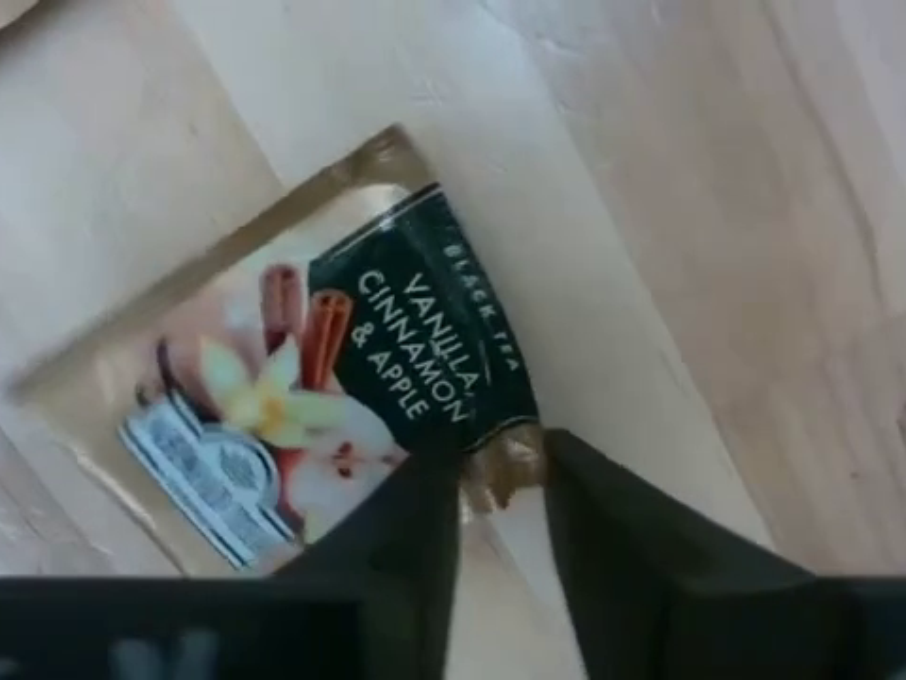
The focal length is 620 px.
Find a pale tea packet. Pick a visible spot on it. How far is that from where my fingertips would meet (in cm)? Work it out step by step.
Where the fingertips would meet: pixel (501, 449), depth ≈ 10.9 cm
Pale tea packet: pixel (308, 369), depth ≈ 10.0 cm
Forward = object depth - fingertip depth = 10.0 - 10.9 = -0.9 cm
Right of the fingertips ≈ -3.2 cm
Down from the fingertips ≈ -1.4 cm
Total distance = √(forward² + right² + down²) = √((-0.9)² + (-3.2)² + (-1.4)²) = 3.6 cm
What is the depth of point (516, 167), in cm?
9.6
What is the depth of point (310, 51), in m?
0.09
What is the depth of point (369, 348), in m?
0.10
